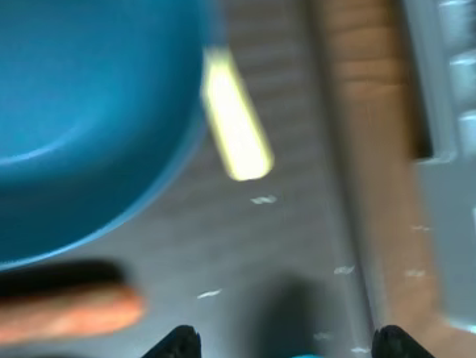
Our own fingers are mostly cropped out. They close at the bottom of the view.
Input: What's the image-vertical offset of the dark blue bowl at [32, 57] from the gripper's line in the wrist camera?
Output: 4.2 centimetres up.
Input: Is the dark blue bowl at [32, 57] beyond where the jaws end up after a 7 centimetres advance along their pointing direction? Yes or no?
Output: Yes.
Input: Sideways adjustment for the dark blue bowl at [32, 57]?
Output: 12.6 centimetres to the left.
